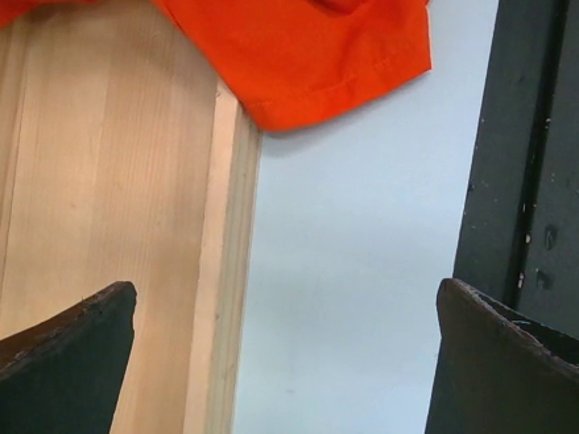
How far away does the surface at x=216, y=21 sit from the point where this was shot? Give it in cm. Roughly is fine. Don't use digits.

thirty-four centimetres

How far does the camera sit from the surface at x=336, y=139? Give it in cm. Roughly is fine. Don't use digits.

thirty-seven centimetres

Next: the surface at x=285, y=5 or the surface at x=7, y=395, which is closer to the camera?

the surface at x=7, y=395

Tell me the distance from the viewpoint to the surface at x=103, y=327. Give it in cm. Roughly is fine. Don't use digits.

twelve centimetres

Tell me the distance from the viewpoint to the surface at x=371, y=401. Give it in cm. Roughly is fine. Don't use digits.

thirty-five centimetres

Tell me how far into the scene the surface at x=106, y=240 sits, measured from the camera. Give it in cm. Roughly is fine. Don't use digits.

forty-two centimetres

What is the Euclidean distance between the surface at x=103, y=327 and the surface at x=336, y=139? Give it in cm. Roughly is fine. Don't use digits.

twenty-eight centimetres

